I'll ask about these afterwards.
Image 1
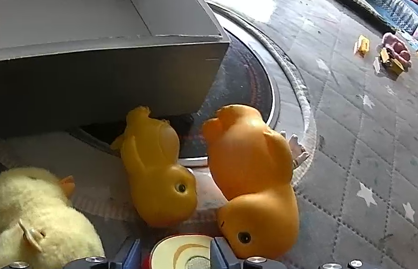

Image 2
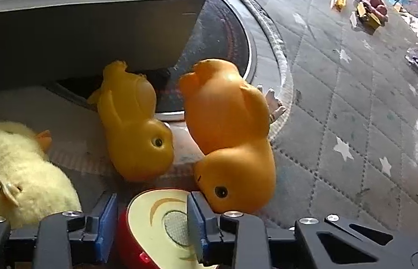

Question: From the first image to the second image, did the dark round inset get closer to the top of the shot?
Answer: Yes.

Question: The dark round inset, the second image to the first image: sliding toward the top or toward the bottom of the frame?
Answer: Toward the bottom.

